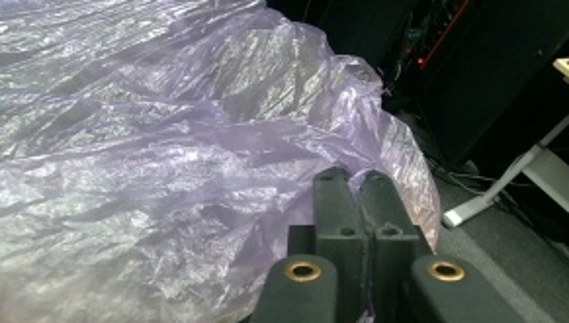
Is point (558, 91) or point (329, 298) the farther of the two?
point (558, 91)

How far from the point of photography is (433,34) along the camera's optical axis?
6.417 ft

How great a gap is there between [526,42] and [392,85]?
1.985 ft

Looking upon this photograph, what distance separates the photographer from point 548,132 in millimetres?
1688

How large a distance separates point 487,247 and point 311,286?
73.18 inches

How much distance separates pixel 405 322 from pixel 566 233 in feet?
7.277

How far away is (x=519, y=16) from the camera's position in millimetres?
1593

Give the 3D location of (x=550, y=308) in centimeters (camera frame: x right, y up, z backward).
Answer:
(103.4, -57.0, -156.9)

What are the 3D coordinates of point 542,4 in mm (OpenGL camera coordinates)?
(947, 574, -1499)

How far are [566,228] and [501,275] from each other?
21.15 inches

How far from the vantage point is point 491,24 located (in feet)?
5.626

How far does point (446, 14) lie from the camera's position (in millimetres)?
1933

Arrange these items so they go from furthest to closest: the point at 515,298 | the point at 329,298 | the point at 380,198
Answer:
the point at 515,298 → the point at 380,198 → the point at 329,298

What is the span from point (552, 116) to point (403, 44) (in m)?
0.682

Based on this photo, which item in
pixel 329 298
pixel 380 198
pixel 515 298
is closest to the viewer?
pixel 329 298

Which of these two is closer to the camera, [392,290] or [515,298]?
[392,290]

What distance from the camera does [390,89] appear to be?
1986 mm

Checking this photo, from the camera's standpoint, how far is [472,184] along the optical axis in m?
1.957

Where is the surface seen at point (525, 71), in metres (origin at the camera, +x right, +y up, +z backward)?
(0.882, 0.330, -1.501)

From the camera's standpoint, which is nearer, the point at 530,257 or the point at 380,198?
the point at 380,198

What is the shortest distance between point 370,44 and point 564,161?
0.992m

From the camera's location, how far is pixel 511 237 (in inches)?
71.52

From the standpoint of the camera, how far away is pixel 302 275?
0.070 metres
